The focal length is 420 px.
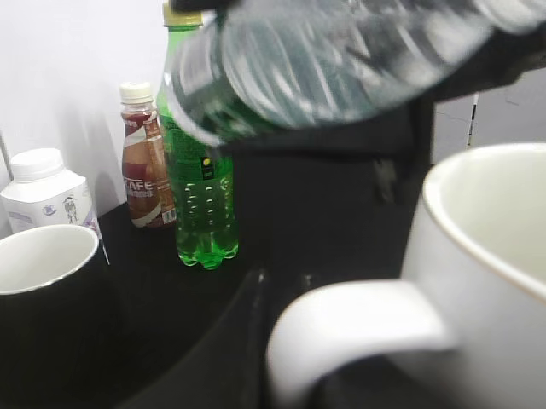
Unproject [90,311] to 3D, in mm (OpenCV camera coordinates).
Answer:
(-122, 81, 283)

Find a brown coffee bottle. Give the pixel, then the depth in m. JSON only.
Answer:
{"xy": [146, 163], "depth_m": 0.452}

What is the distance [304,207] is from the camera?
1.713 ft

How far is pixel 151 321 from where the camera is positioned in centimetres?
34.5

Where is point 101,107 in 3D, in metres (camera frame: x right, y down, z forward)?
(-0.203, -0.098, 0.497)

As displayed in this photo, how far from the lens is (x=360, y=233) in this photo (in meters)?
0.46

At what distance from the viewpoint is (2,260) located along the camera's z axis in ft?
0.97

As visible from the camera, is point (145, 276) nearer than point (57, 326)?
No

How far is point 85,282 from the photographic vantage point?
27.7 centimetres

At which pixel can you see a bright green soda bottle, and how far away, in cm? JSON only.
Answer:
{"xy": [200, 179], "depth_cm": 37.2}

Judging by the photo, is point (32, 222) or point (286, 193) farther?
point (286, 193)

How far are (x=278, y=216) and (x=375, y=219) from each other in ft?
0.37

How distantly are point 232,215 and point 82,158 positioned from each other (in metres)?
0.20

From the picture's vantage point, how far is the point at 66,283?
0.27m

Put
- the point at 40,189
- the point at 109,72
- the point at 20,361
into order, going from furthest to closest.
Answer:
the point at 109,72 > the point at 40,189 > the point at 20,361

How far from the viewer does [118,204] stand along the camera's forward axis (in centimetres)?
54.3

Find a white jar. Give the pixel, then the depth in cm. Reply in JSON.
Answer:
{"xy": [43, 188], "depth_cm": 35.5}

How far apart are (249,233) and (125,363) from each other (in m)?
0.20

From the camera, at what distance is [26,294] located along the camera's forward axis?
0.25 m

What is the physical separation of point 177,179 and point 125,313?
0.12 metres
